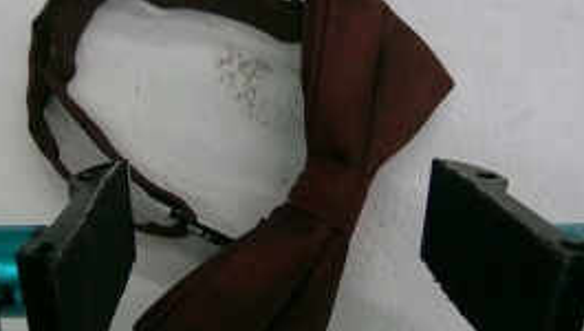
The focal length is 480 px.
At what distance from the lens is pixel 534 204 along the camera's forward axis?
0.501 feet

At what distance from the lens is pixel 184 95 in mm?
158

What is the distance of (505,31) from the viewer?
171mm

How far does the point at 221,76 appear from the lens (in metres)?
0.161

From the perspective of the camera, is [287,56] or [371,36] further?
[287,56]

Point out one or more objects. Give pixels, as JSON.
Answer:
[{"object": "dark red bow tie", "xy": [358, 95]}]

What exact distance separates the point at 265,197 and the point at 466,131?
6.7cm

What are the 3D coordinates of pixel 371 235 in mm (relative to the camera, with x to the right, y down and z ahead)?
(23, 21, 147)

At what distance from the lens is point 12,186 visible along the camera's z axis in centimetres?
14.6

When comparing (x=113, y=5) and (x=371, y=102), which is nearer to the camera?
(x=371, y=102)

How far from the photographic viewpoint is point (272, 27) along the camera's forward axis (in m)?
0.163

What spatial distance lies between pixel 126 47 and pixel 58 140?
40 millimetres

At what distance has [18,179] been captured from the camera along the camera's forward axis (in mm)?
147

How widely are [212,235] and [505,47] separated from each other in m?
0.115

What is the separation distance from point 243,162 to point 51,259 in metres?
0.094

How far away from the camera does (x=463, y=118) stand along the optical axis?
0.161 metres

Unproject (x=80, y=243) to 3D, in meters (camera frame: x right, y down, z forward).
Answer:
(-0.033, 0.012, 0.070)

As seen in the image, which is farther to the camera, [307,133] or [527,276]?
[307,133]
